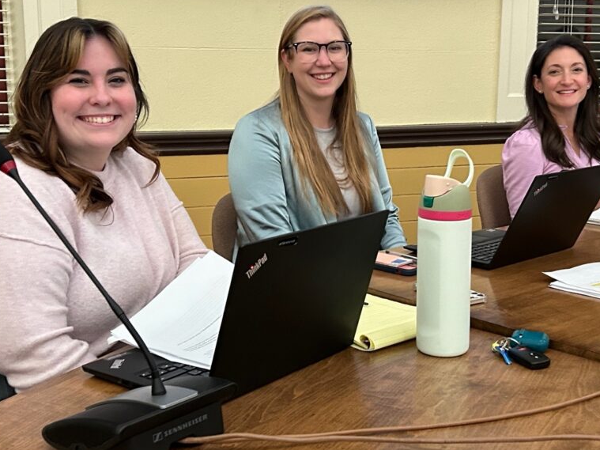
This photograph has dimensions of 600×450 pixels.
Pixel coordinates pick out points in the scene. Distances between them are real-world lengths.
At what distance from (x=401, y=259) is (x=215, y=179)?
4.66 ft

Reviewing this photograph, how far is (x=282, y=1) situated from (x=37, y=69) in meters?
1.68

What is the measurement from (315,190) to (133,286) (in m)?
0.85

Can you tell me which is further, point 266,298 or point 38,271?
point 38,271

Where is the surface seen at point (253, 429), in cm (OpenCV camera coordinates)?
(-6, 25, 101)

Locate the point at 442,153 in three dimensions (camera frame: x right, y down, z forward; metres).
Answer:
(0.60, -0.30, 3.46)

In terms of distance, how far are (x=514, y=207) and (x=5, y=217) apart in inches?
64.3

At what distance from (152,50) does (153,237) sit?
4.69 ft

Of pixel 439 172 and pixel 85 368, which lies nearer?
pixel 85 368

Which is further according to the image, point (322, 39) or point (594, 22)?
point (594, 22)

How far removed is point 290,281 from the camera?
3.55 feet

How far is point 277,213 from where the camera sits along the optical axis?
2304mm

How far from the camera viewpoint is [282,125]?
239 cm

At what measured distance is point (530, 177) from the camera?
252 cm

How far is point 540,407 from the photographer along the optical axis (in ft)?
3.46

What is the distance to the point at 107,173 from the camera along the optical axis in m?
1.70

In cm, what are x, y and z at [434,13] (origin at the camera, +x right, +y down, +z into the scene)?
(55, -87, 340)

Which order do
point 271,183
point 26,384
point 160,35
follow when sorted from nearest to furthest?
1. point 26,384
2. point 271,183
3. point 160,35

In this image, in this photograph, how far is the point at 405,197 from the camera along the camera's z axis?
11.3ft

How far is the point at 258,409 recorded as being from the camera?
42.1 inches

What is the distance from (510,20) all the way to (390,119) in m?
0.70

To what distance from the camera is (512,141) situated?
2673 mm

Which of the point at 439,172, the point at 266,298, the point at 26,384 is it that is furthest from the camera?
the point at 439,172
